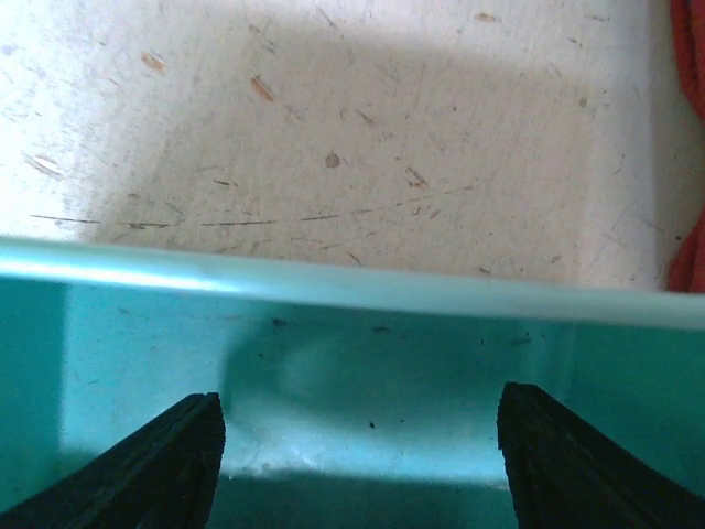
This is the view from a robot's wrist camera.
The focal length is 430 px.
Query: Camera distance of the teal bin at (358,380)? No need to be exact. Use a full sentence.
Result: In camera coordinates, the teal bin at (358,380) has a depth of 11 cm.
